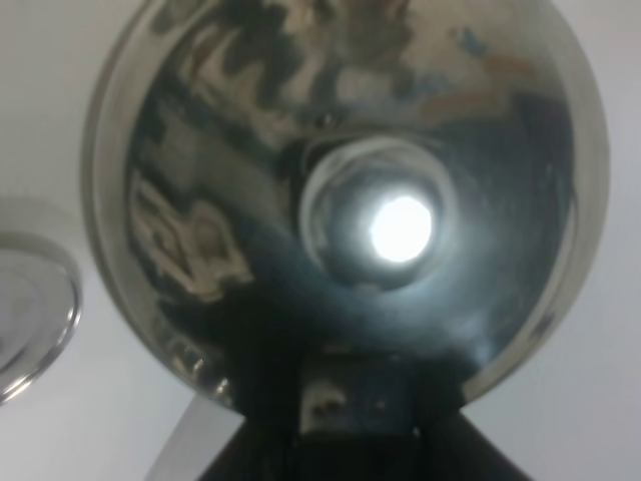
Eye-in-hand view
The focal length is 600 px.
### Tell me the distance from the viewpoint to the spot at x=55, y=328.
27.1 cm.

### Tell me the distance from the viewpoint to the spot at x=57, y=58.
18.4 cm.

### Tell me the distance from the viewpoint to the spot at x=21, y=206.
21.1 cm.

